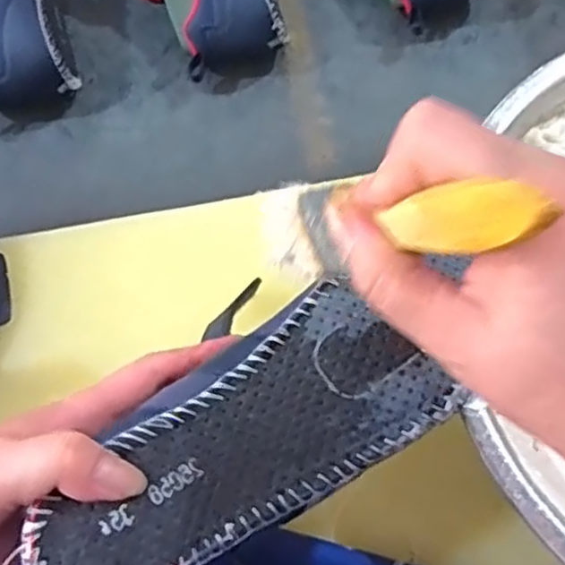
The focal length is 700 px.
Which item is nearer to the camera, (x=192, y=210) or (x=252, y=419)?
(x=252, y=419)

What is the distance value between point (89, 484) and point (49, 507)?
2.1cm

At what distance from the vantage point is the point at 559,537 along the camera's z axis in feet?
1.054

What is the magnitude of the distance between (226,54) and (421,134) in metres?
0.378

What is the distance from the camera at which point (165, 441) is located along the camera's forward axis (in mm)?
298

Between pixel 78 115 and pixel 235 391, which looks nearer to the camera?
pixel 235 391

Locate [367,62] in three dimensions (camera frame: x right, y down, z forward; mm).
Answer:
(71, -183, 570)

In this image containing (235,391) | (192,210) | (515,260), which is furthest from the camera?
(192,210)

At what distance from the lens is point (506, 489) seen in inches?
12.97

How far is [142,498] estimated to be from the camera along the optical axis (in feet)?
0.954

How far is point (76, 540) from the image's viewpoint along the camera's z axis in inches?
11.25

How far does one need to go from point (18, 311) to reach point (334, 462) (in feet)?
0.865

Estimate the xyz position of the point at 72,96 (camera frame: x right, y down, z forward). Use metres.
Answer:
(-0.170, -0.151, 0.568)

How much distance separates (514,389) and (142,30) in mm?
497

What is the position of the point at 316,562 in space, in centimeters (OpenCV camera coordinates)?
(1.9, 15.2, 39.5)

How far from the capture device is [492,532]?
405mm

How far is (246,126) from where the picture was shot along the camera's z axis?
567mm

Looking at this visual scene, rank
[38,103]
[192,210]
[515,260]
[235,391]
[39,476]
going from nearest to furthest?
1. [515,260]
2. [39,476]
3. [235,391]
4. [192,210]
5. [38,103]

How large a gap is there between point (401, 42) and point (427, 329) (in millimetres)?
418

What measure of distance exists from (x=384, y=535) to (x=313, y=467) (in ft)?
0.472

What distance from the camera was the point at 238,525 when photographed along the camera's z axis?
0.290m

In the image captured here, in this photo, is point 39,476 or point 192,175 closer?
point 39,476

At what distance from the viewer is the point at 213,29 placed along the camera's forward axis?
0.528 m
